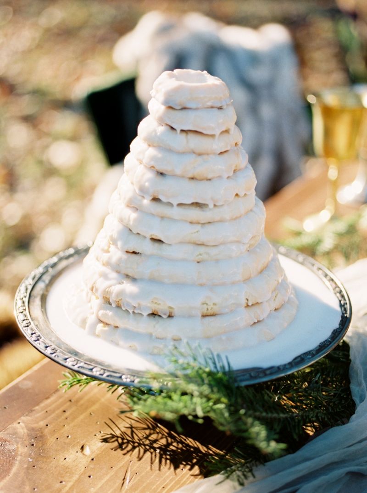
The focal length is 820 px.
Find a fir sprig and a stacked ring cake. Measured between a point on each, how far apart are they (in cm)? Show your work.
Fir sprig: pixel (241, 406), depth ≈ 66.2 cm
Stacked ring cake: pixel (186, 233), depth ≈ 71.2 cm
Offset in the image plane ≈ 14.9 cm
Depth offset = 71.2 − 66.2 = 5.0 cm
Distance = √(offset in the image plane² + depth offset²) = √(14.9² + 5.0²) = 15.7 cm
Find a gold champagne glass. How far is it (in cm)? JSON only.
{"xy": [334, 140], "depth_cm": 116.1}
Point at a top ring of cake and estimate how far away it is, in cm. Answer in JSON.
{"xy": [190, 90], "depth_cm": 70.4}
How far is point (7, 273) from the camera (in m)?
1.673
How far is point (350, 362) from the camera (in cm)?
80.2
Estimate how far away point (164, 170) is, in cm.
71.0
